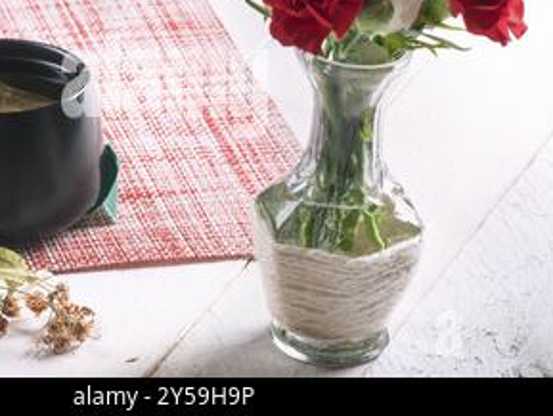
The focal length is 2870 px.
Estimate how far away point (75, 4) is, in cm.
169.2
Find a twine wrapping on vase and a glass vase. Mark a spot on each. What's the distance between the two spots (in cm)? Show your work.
Twine wrapping on vase: at (331, 286), depth ≈ 128.7 cm
Glass vase: at (337, 227), depth ≈ 128.3 cm
Offset in the image plane ≈ 2.7 cm
Depth offset = 128.7 - 128.3 = 0.4 cm
Total distance = sqrt(offset in the image plane^2 + depth offset^2) = sqrt(2.7^2 + 0.4^2) = 2.7 cm
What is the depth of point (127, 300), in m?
1.37
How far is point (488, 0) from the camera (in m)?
1.21
